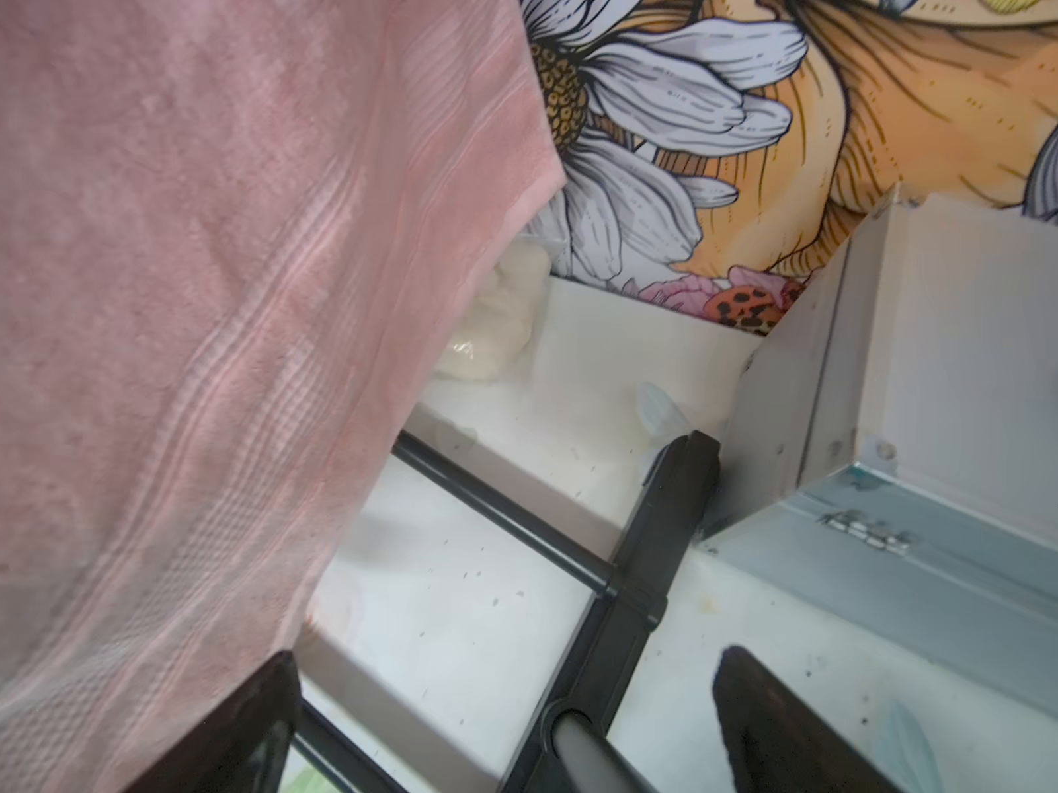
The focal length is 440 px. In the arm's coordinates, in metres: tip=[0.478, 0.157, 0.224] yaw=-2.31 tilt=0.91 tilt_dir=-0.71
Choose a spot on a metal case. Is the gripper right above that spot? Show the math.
Metal case: pixel (936, 486)
Where the gripper would land: (519, 650)
Gap right in the image ≈ 0.158 m
Gap up in the image ≈ 0.055 m
Image right, in the arm's axes = (cos(yaw), sin(yaw)) = (cos(-2.31), sin(-2.31)) = (-0.674, -0.739)
Image up, in the arm's axes = (-sin(yaw), cos(yaw)) = (0.739, -0.674)
Move = gap right · image right + gap up · image up = 0.158 · (-0.674, -0.739) + 0.055 · (0.739, -0.674) = (-0.066, -0.154) m
New position = tip + move = (0.478, 0.157) + (-0.066, -0.154) = (0.412, 0.003) m
Distance to move = √((-0.066)² + (-0.154)²) = 0.168 m
Lined up (within 0.02 m)? 0.168 ≥ 0.02, so no
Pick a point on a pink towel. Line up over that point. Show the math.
Pink towel: pixel (204, 202)
Where the gripper would land: (519, 650)
Gap right in the image ≈ -0.077 m
Gap up in the image ≈ 0.100 m
Image right, in the arm's axes = (cos(yaw), sin(yaw)) = (cos(-2.31), sin(-2.31)) = (-0.674, -0.739)
Image up, in the arm's axes = (-sin(yaw), cos(yaw)) = (0.739, -0.674)
Move = gap right · image right + gap up · image up = -0.077 · (-0.674, -0.739) + 0.100 · (0.739, -0.674) = (0.126, -0.010) m
New position = tip + move = (0.478, 0.157) + (0.126, -0.010) = (0.604, 0.147) m
Distance to move = √(0.126² + (-0.010)²) = 0.126 m
Lined up before moving (within 0.02 m)? 0.126 ≥ 0.02, so no
